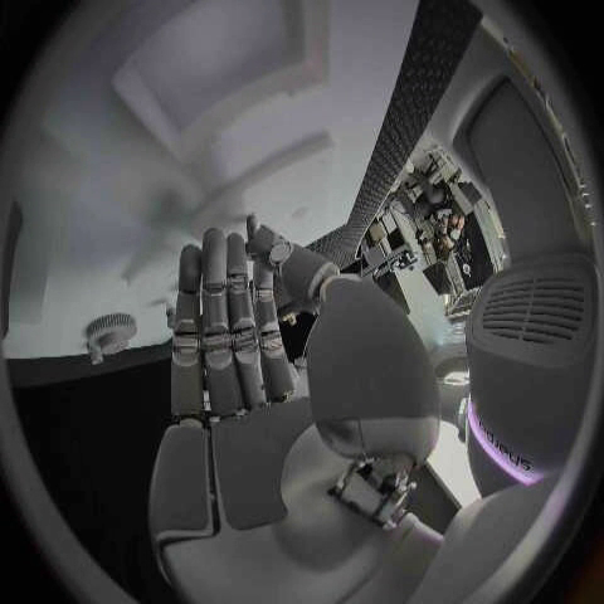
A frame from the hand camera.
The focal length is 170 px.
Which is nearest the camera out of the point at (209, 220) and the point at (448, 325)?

The point at (209, 220)

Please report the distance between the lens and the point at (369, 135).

Around 102 millimetres

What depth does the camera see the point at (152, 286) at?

Around 120 millimetres

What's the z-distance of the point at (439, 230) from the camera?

Around 1990 millimetres

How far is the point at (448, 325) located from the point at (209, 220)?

Around 4048 millimetres

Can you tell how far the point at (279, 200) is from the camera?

Around 125 millimetres

